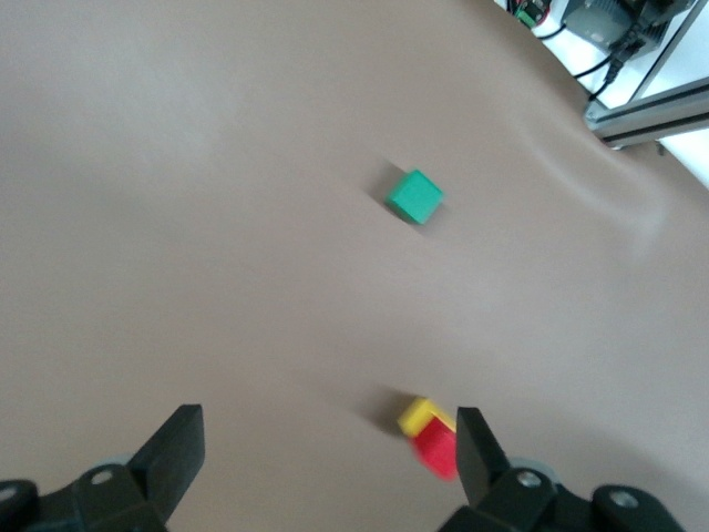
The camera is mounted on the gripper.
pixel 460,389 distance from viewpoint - 23.9 in
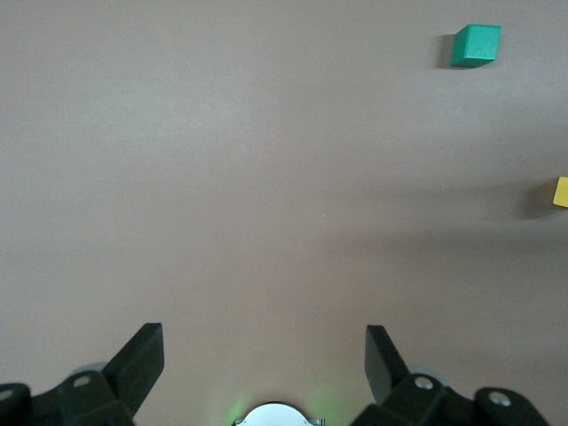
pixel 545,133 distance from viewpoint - 22.9 in
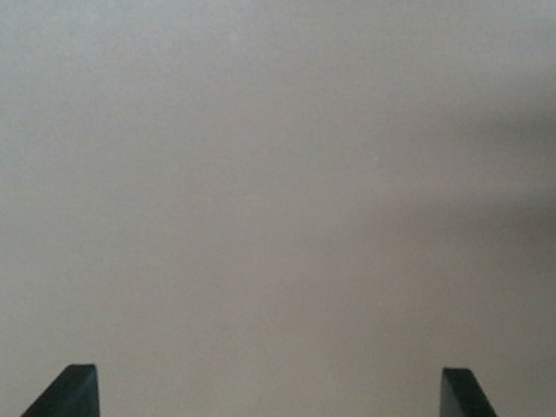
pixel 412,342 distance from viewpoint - 25.9 in
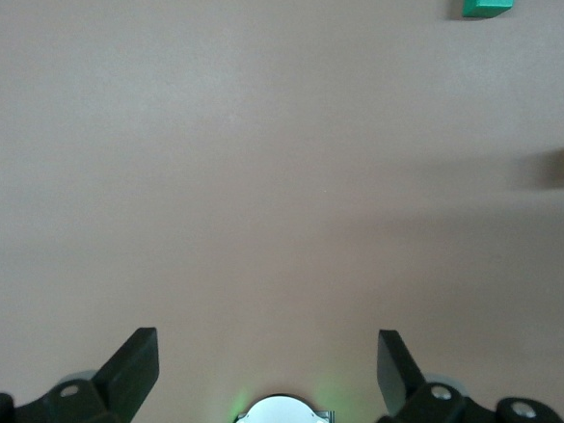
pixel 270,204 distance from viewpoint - 24.8 in
